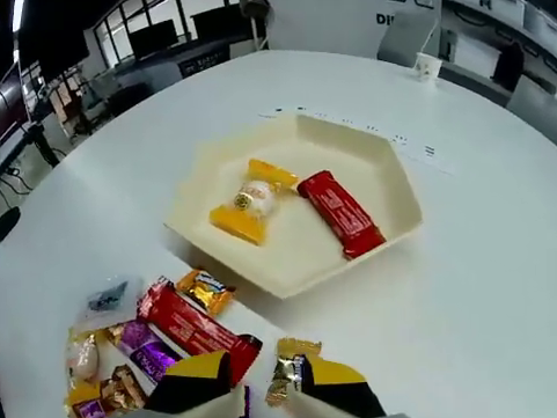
[request] is the tray at pixel <387, 154> closer than 10 centimetres to the camera
Reply YES or NO.
[reply] NO
[request] Which is closer to the camera if you compare point <86, 211> and point <214, 94>?
[reply] Point <86, 211>
[request] Measured from the camera, is point <189, 73> farther than point <419, 408>? Reply YES or NO.
[reply] YES
[request] How far away from the viewer does point <250, 49> sit (centimeters)? Round it. Spell it out.
[reply] Two hundred nine centimetres
[request] Find the depth of point <207, 48>. (in centimeters) Round it. Spell it out.
[reply] One hundred seventy-five centimetres
[request] How far away does point <138, 328> sit from the point where this was shot (centimeters)? Round it. Spell it out.
[reply] Thirteen centimetres
